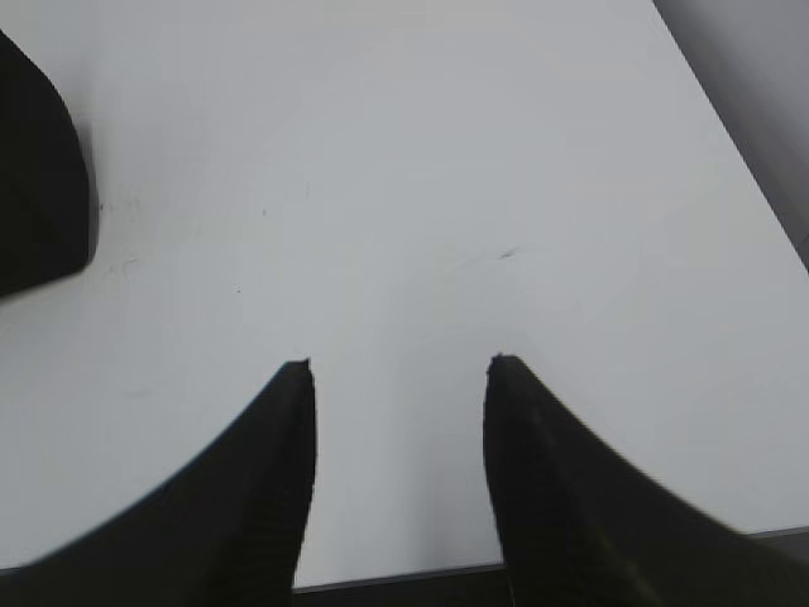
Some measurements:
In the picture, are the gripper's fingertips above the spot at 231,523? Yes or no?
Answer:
yes
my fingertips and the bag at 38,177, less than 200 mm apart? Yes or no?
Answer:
no
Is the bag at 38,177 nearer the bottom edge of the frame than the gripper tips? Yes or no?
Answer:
no
